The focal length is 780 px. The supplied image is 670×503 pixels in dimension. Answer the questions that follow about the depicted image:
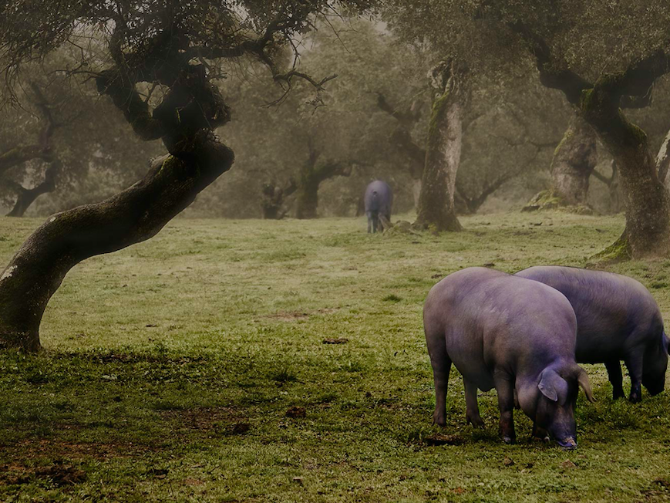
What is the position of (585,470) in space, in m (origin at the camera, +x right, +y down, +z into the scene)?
(2.26, 1.98, 7.02)

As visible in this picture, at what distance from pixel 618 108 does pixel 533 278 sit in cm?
1493

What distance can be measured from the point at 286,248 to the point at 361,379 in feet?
55.0

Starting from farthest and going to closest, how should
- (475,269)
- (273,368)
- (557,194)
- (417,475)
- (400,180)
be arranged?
1. (400,180)
2. (557,194)
3. (273,368)
4. (475,269)
5. (417,475)

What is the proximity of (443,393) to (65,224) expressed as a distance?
7.29 meters

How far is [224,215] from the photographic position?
54.9 meters

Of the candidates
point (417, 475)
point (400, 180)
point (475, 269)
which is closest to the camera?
point (417, 475)

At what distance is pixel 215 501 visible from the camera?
663cm

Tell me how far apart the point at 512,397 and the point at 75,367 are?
22.8ft

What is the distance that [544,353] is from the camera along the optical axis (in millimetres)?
7683

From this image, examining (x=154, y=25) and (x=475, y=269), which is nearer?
(x=475, y=269)

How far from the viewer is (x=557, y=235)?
1145 inches

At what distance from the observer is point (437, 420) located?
358 inches

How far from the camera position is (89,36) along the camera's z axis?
13.9 metres

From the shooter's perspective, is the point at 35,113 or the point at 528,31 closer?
the point at 528,31

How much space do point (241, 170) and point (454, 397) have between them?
4132 centimetres

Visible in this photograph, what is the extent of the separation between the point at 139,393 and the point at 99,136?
112ft

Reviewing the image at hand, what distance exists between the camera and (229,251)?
2784cm

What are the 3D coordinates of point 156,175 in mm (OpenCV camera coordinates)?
(-3037, -1290, 13354)

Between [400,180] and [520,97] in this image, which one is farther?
[400,180]

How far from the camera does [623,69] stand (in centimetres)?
2215

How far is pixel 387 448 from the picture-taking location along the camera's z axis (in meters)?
8.20

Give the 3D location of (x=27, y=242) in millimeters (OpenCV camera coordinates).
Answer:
(-5101, -147, 13074)
